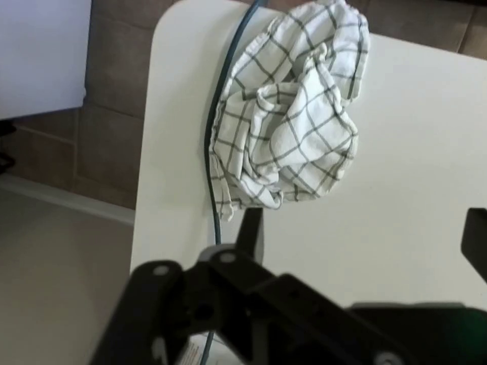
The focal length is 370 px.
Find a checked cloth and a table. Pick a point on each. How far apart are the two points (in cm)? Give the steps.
Checked cloth: pixel (292, 121), depth ≈ 46.6 cm
Table: pixel (470, 151), depth ≈ 50.4 cm
Difference in the image plane ≈ 24.3 cm
Depth difference = 50.4 − 46.6 = 3.8 cm
Distance = √(difference in the image plane² + depth difference²) = √(24.3² + 3.8²) = 24.6 cm
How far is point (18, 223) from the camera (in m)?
1.324
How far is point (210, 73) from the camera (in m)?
0.524
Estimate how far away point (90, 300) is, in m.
1.080
